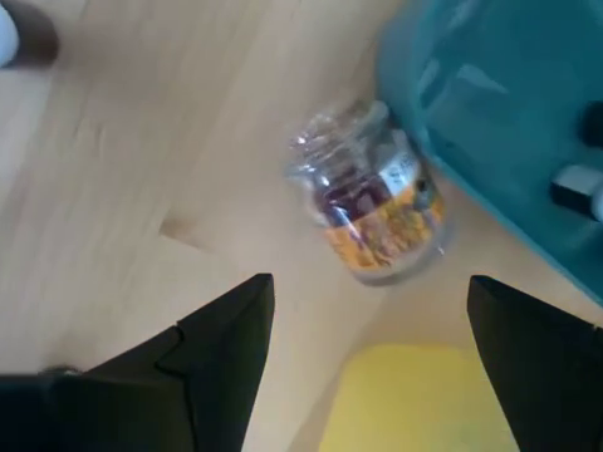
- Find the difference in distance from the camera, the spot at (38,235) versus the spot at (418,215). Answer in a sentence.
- The spot at (38,235) sits 2.7 centimetres further back.
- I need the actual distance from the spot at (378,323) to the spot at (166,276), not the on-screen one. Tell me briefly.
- Just about 9.1 centimetres.
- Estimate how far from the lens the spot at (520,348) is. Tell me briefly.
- 7.8 centimetres from the camera.
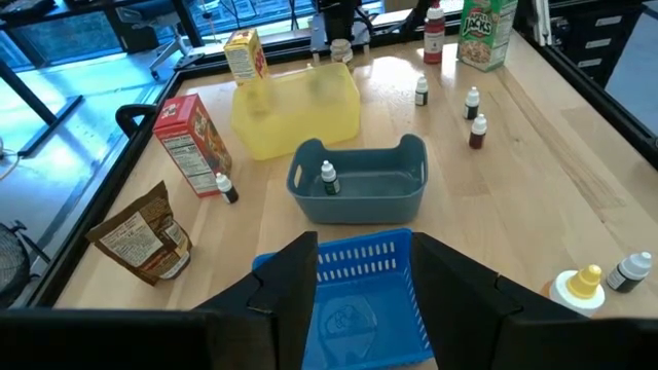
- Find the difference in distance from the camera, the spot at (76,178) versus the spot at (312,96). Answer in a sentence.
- The spot at (76,178) sits 164.3 centimetres further back.
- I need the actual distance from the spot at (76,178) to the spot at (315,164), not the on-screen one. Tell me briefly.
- Just about 236.0 centimetres.
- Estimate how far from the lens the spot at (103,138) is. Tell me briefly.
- 242.5 centimetres from the camera.
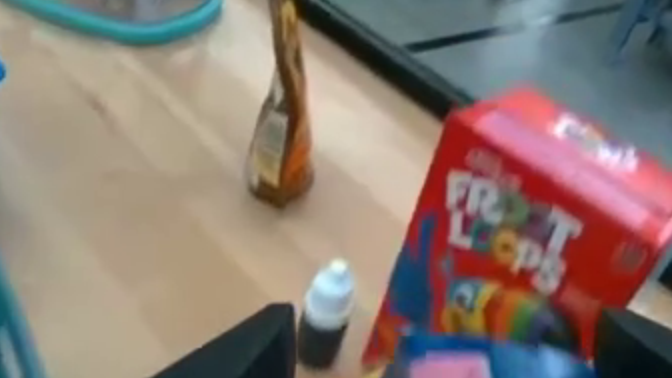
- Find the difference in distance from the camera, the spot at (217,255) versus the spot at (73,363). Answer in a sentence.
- The spot at (217,255) sits 5.8 centimetres further back.
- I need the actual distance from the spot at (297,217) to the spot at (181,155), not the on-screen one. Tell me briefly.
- Just about 7.1 centimetres.
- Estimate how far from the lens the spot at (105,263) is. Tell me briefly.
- 27.9 centimetres from the camera.
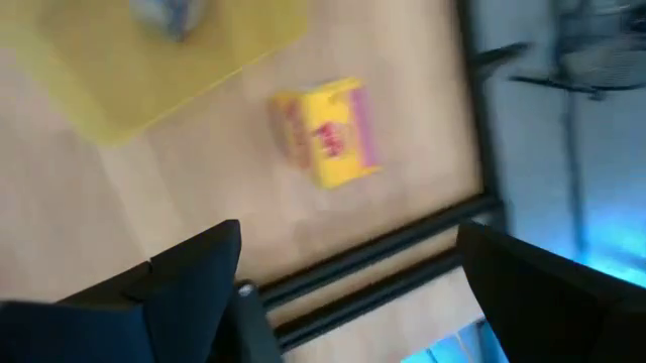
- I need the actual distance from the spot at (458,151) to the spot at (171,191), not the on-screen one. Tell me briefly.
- Just about 32.3 centimetres.
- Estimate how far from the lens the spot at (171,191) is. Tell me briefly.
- 30.6 centimetres from the camera.
